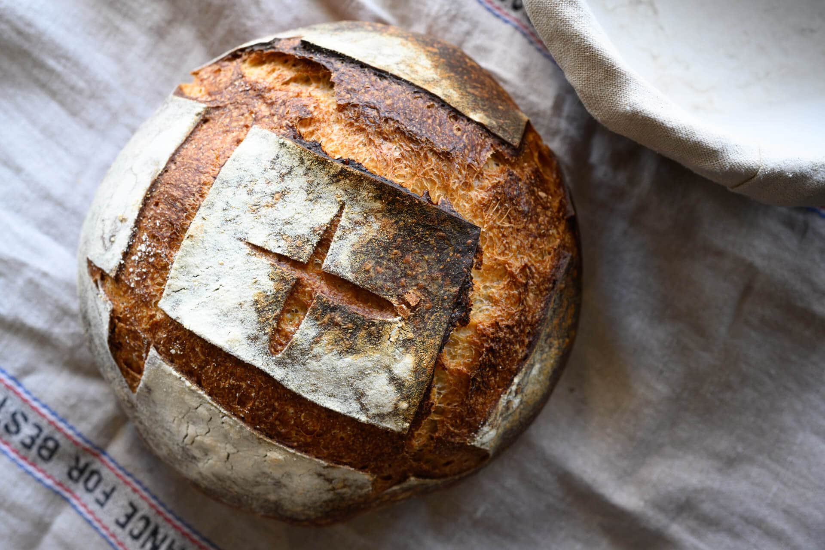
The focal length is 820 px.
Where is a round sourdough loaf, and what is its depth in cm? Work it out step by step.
Pixel: (330, 274)
Edge pixels: (132, 418), (528, 125)
Span in pixels = √((528 − 132)² + (418 − 125)²) = 493 px
Physical span ≈ 22.0 cm
Distance = focal length × physical span ÷ span in pixels = 820 × 22.0 ÷ 493 = 36.6 cm
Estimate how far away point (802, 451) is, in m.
0.46
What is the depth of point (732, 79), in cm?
46.0
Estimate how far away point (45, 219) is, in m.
0.49
